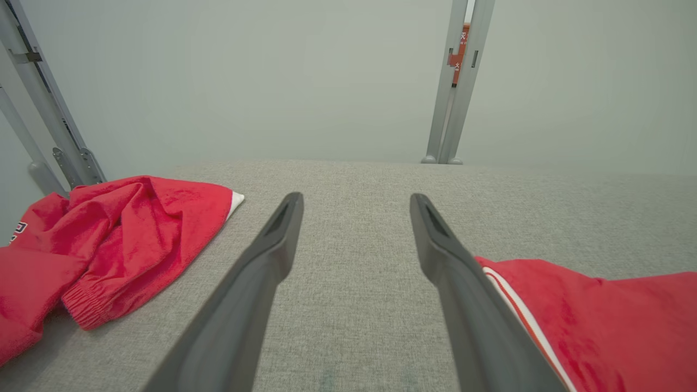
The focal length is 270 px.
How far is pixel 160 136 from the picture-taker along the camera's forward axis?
719mm

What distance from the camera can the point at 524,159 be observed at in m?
0.69

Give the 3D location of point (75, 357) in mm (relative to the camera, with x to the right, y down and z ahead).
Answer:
(-184, 115, 165)

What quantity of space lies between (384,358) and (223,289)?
0.477 feet

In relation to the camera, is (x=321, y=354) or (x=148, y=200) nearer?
(x=321, y=354)

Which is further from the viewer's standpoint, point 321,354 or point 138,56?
point 138,56

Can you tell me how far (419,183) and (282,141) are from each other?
47.0cm

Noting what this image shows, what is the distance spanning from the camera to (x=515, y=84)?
1.964 ft

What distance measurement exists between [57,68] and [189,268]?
802mm

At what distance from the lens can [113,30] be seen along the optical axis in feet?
1.90

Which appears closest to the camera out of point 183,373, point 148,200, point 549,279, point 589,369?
point 183,373

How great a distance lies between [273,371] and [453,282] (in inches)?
5.86

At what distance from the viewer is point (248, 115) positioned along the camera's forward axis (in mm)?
678

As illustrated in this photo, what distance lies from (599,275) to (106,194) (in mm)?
446

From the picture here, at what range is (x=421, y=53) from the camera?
1.918 feet

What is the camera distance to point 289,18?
0.56 m

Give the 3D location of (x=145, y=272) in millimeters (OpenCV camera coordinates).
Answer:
(-157, 66, 200)

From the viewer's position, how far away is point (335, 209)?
294 mm

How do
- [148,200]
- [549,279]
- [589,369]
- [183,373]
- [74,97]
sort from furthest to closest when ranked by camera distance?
[74,97] → [148,200] → [549,279] → [589,369] → [183,373]

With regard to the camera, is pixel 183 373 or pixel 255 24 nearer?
pixel 183 373

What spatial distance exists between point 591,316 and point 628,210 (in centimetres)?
22.7

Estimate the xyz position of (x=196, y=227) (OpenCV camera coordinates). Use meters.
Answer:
(-0.143, 0.038, 0.248)

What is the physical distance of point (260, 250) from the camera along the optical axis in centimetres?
7.5
